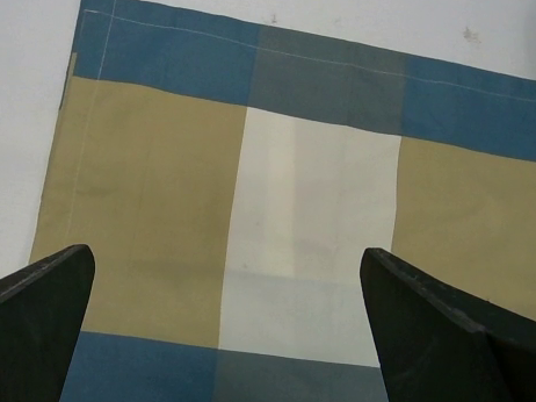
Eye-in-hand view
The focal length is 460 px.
[request] Tell me the gap between the fingertips and the placemat located at column 318, row 209. Reply in plain English.
[reply] The placemat located at column 318, row 209 is 22.1 cm away.
